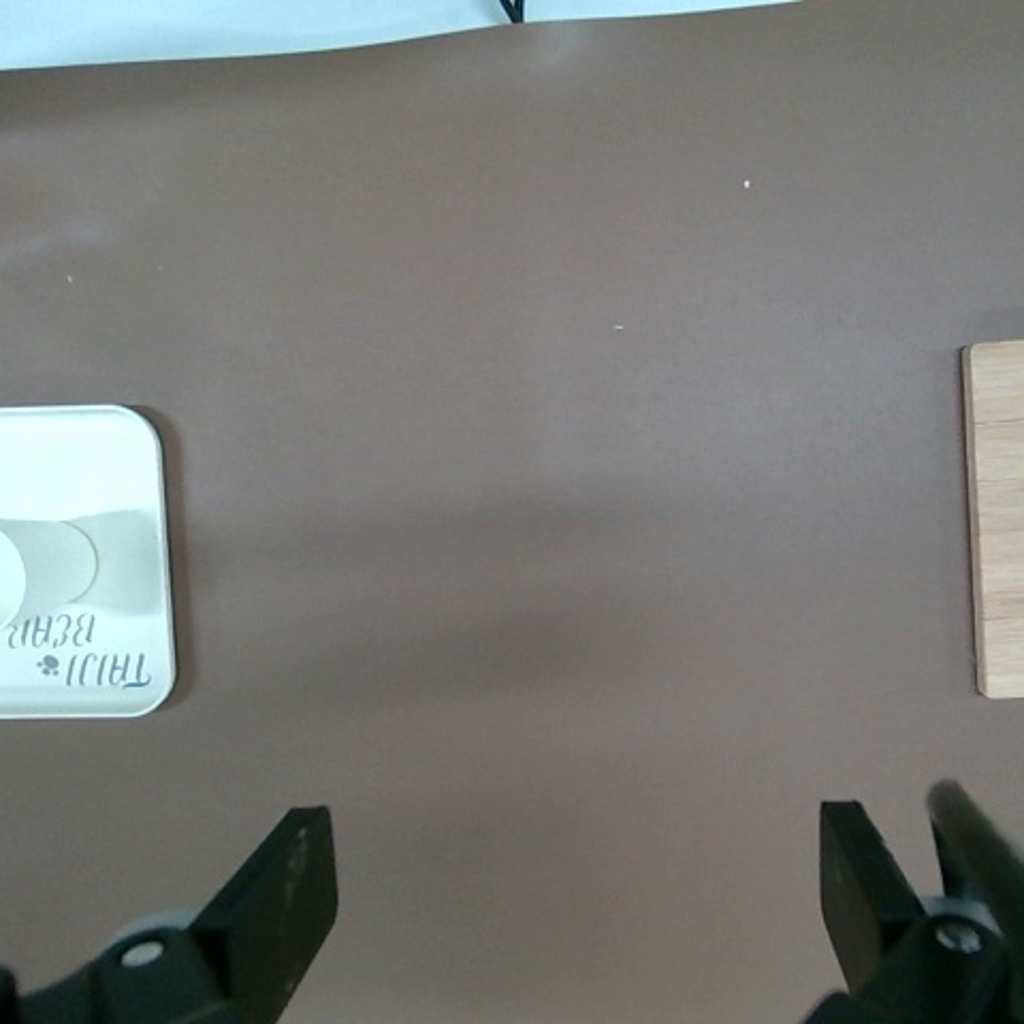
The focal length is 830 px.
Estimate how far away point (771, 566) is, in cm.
56.8
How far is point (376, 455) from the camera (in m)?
0.571
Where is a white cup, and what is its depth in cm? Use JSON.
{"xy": [11, 570], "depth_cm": 50.6}
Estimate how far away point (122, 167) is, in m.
0.561
